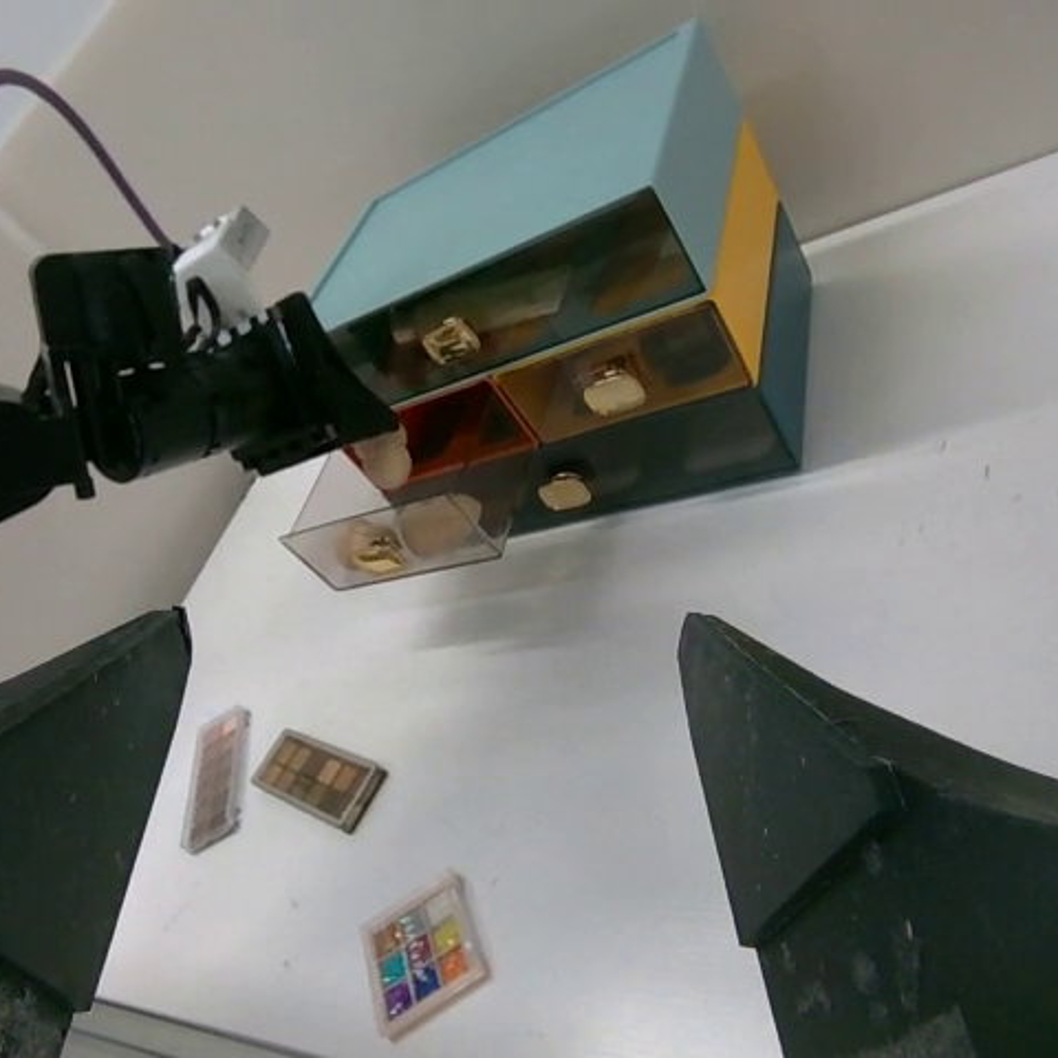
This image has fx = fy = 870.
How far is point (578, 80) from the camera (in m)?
0.728
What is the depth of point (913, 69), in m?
0.657
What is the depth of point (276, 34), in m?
0.765
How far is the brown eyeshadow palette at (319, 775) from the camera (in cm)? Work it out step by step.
True size ≈ 5.1 cm
Edges: (302, 810), (334, 747)
Apparent size = sqrt((334 - 302)^2 + (810 - 747)^2) = 71 px
Distance = focal length * true size / apparent size = 870 * 5.1 / 71 = 62.5 cm
